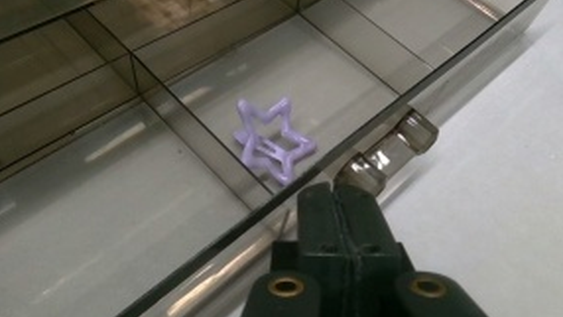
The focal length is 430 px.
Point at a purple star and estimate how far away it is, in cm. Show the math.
Position in the image: (256, 142)
Edge pixels: (237, 141), (312, 141)
Size in pixels = 312 - 237 = 75 px
Physical size ≈ 2.4 cm
Distance = focal length * physical size / size in pixels = 430 * 2.4 / 75 = 13.8 cm
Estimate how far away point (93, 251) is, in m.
0.114
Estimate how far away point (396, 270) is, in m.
0.073
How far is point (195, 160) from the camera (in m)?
0.132
